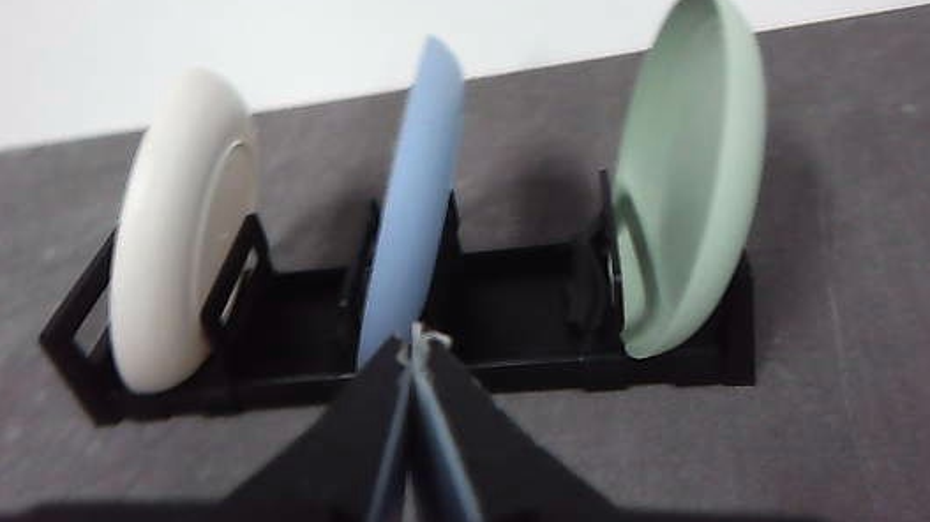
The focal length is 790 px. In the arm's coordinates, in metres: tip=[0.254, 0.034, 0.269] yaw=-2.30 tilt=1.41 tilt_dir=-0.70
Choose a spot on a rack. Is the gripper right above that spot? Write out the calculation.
Rack: pixel (304, 328)
Where the gripper would land: below the picture
Gap right in the picture ≈ -0.127 m
Gap up in the picture ≈ 0.313 m
Picture right, in the arm's axes = (cos(yaw), sin(yaw)) = (cos(-2.30), sin(-2.30)) = (-0.666, -0.746)
Picture up, in the arm's axes = (-sin(yaw), cos(yaw)) = (0.746, -0.666)
Move = gap right · picture right + gap up · picture up = -0.127 · (-0.666, -0.746) + 0.313 · (0.746, -0.666) = (0.318, -0.114) m
New position = tip + move = (0.254, 0.034) + (0.318, -0.114) = (0.572, -0.080) m
Length of the move = √(0.318² + (-0.114)²) = 0.338 m
Lined up (within 0.02 m)? 0.338 ≥ 0.02, so no
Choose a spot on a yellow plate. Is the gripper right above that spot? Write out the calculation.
Yellow plate: pixel (187, 230)
Where the gripper would land: below the picture
Gap right in the picture ≈ -0.146 m
Gap up in the picture ≈ 0.245 m
Picture right, in the arm's axes = (cos(yaw), sin(yaw)) = (cos(-2.30), sin(-2.30)) = (-0.666, -0.746)
Picture up, in the arm's axes = (-sin(yaw), cos(yaw)) = (0.746, -0.666)
Move = gap right · picture right + gap up · picture up = -0.146 · (-0.666, -0.746) + 0.245 · (0.746, -0.666) = (0.280, -0.054) m
New position = tip + move = (0.254, 0.034) + (0.280, -0.054) = (0.534, -0.020) m
Length of the move = √(0.280² + (-0.054)²) = 0.285 m
Lined up (within 0.02 m)? 0.285 ≥ 0.02, so no
